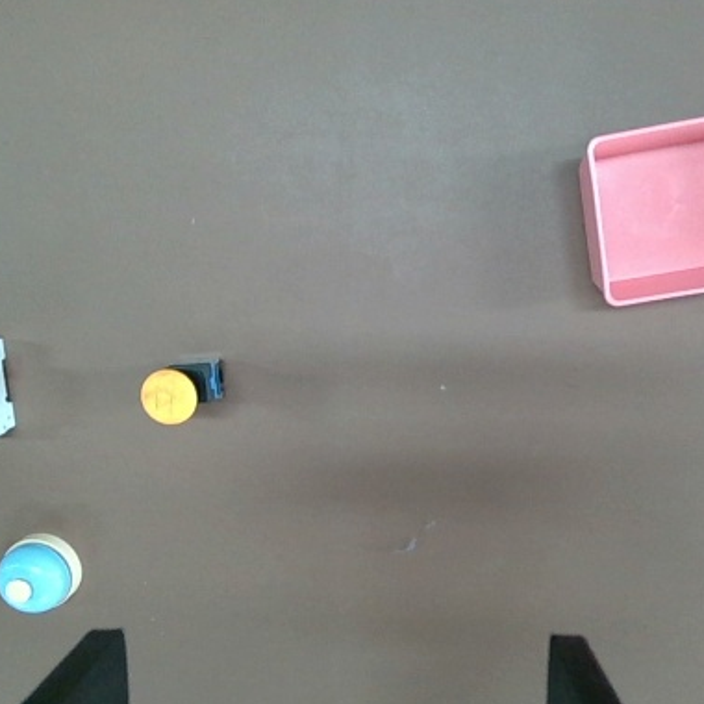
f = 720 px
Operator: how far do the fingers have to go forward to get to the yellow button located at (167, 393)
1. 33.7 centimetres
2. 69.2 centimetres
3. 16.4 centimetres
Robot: 1
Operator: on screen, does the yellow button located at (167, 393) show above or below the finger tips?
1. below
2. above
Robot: 2
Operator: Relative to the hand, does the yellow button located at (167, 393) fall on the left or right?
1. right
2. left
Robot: 2
